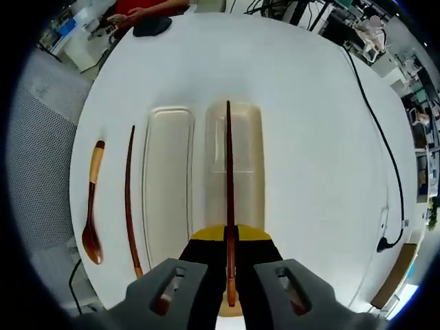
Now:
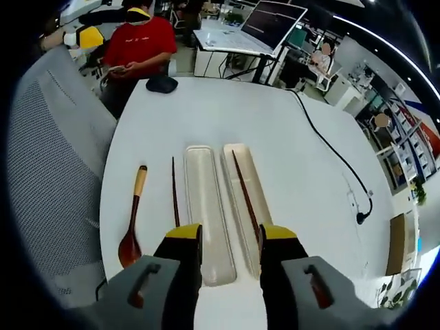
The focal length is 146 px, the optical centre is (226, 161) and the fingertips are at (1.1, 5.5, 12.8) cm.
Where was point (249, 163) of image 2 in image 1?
[254, 135]
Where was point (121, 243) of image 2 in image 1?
[83, 234]
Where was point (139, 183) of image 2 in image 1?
[95, 166]
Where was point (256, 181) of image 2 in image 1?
[259, 167]
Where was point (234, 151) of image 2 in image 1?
[230, 114]
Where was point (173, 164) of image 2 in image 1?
[132, 136]
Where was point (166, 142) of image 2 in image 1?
[133, 101]
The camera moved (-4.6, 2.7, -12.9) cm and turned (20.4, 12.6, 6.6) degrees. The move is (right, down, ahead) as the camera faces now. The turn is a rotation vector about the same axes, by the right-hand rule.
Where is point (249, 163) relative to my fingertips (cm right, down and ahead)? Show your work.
In image 1: (254, 135)
Lens distortion: small
With the camera's turn undone = (254, 135) rotated by (-20.4, -12.6, -6.6) degrees = (221, 186)
Parallax in x = 221 - 249 = -28 px
Pixels from centre = 221 - 226 = -5 px
Depth = (focal length * move right - pixels from centre * move ahead) / parallax = (146 * (-4.6) - (-5) * (-12.9)) / (-28) = (-671.6 - 64.5) / (-28) = -736.1 / (-28) = 26.3 cm
Right of the camera = (x - centre x) * depth / focal length = (249 - 226) * 26.3 / 146 = 4.1 cm
Down from the camera = (y - centre y) * depth / focal length = (163 - 161) * 26.3 / 146 = 0.4 cm
Offset = (right, down, depth) - fingertips = (4.1, 0.4, 26.3) - (1.1, 5.5, 12.8) = (3.0, -5.1, 13.5) cm
Would closing now pinch that exact spot? no
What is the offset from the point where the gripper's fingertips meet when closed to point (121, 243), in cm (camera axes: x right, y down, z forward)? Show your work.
In image 1: (83, 234)
Lens distortion: too large to triangulate
Depth by eye ≈ 14.7 cm
Right of the camera ≈ -15.6 cm
Down from the camera ≈ 12.2 cm
Offset = (right, down, depth) - fingertips = (-15.6, 12.2, 14.7) - (1.1, 5.5, 12.8) = (-16.7, 6.7, 1.9) cm
Would closing now pinch that exact spot? no
